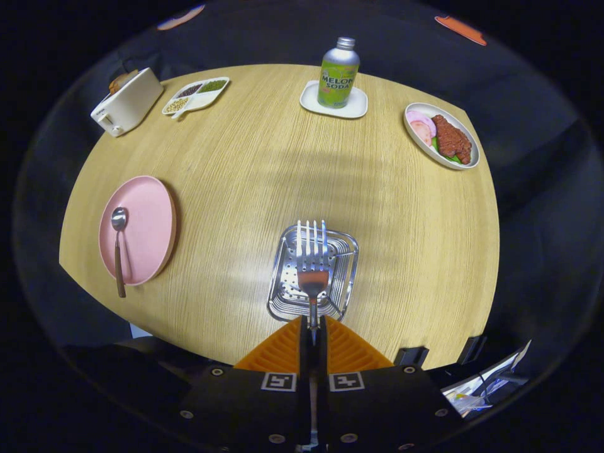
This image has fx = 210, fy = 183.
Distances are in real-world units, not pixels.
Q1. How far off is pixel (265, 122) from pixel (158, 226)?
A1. roughly 28.8 cm

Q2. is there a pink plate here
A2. yes

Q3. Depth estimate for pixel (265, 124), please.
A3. roughly 34.3 cm

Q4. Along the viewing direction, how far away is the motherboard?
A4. This photo doesn't show any motherboard.

